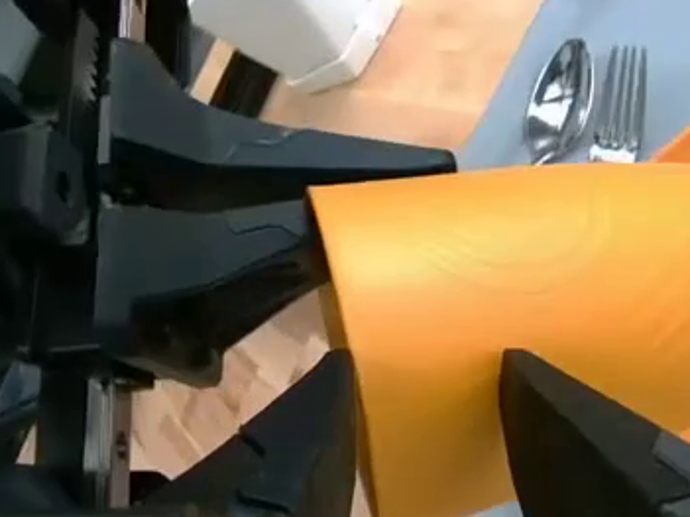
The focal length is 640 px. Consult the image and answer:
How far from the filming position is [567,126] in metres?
0.330

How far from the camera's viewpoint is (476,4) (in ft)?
1.372

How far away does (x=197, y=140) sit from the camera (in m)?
0.152

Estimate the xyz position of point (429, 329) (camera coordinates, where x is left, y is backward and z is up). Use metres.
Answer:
(-0.014, -0.106, -0.012)

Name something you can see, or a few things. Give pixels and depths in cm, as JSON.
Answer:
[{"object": "fork", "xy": [624, 79], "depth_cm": 32.2}, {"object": "spoon", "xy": [559, 79], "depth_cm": 33.9}]

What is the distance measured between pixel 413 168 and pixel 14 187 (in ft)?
0.293

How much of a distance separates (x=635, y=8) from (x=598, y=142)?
0.077m

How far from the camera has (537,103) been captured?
0.347 metres

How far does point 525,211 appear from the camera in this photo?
0.118 meters

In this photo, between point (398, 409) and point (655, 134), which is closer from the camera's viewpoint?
point (398, 409)

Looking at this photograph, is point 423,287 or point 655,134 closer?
point 423,287

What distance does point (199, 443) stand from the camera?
486 millimetres

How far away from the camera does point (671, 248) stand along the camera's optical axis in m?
0.117

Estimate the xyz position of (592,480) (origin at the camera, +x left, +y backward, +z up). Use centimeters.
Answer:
(-2.8, -6.9, -2.5)

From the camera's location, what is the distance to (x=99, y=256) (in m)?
0.130

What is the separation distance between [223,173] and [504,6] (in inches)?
12.23

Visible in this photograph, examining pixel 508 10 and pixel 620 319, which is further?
pixel 508 10

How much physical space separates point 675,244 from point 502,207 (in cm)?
3.4
